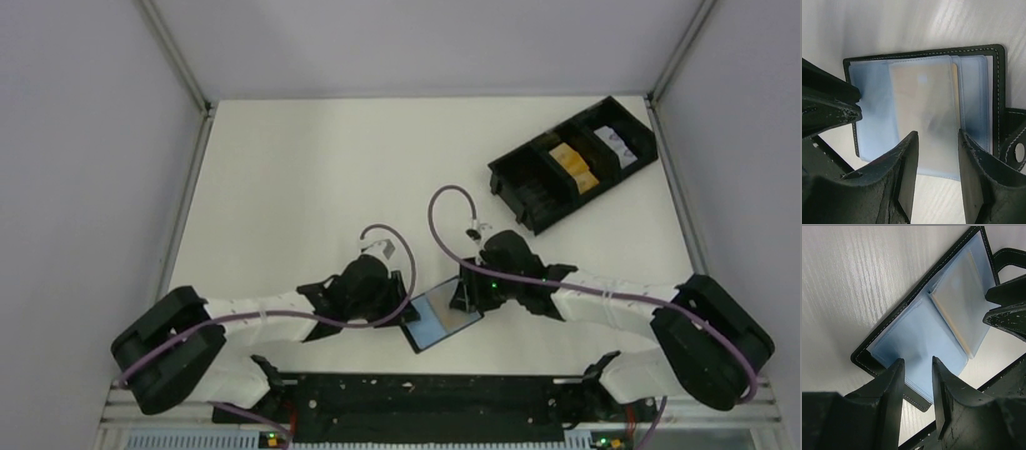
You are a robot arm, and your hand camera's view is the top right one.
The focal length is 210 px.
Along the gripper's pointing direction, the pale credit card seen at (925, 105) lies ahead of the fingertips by two centimetres.
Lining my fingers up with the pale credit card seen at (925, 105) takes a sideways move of one centimetre left.
